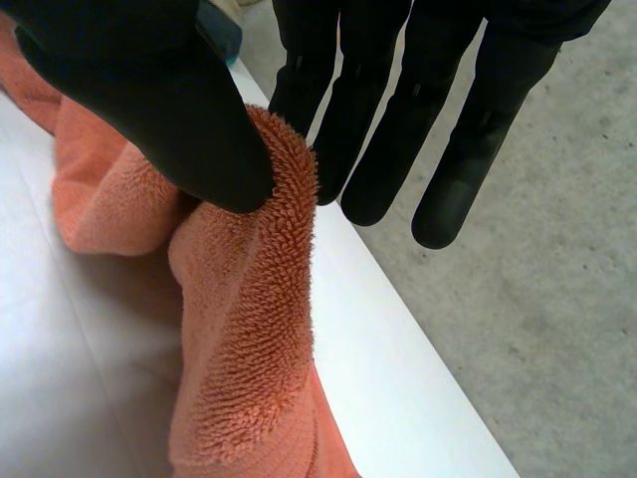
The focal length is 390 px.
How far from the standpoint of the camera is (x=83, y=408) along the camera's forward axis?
21.8cm

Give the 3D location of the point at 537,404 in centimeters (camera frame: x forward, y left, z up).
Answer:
(59.6, -34.2, -25.9)

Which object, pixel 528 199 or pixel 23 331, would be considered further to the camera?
pixel 528 199

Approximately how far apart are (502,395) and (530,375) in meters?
0.06

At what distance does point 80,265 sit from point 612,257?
0.65 metres

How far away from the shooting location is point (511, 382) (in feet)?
2.01

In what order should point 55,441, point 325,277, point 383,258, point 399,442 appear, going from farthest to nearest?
point 383,258
point 325,277
point 399,442
point 55,441

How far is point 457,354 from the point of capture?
2.147 feet

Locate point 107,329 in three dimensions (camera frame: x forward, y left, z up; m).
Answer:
(0.256, 0.136, -0.061)

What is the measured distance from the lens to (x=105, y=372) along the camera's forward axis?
23.8 cm

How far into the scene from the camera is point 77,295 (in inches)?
10.06

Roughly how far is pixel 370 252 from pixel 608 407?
419 millimetres

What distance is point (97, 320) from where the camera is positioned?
0.25 meters

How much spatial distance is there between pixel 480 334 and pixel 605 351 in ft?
0.55

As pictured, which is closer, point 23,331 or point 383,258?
point 23,331

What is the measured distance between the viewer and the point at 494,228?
2.052ft

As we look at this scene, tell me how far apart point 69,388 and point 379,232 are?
57.3cm

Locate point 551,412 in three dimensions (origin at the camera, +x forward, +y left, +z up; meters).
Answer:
(0.586, -0.358, -0.267)

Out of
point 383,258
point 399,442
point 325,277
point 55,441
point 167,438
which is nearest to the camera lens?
point 55,441

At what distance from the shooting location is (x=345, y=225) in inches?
28.18

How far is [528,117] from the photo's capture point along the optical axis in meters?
0.60

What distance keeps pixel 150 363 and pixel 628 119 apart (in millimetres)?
660

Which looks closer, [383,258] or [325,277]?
[325,277]
